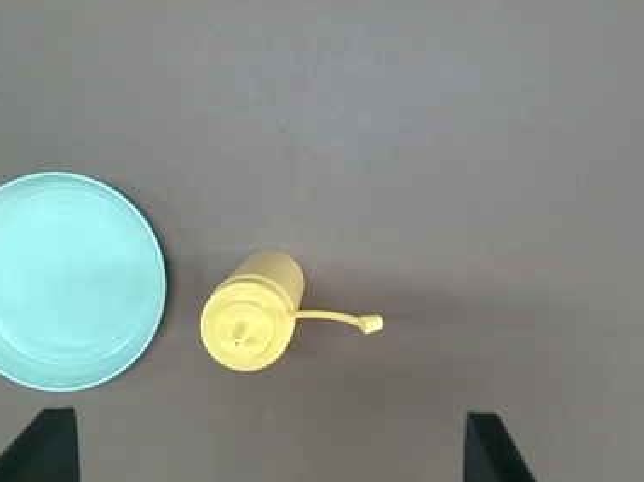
pixel [312, 436] → pixel [109, 16] length (millimeters): 431
pixel [142, 9] to pixel [264, 338] dist (millimeters): 336
estimated depth of pixel [142, 9] (millimeters): 586
pixel [391, 324] depth value (millimeters): 613
pixel [109, 16] distance from viewpoint (millimeters): 588
measured depth of pixel [264, 338] (millimeters): 442
depth of pixel [312, 436] (millimeters): 628
pixel [109, 128] distance to camera (millimeters): 600
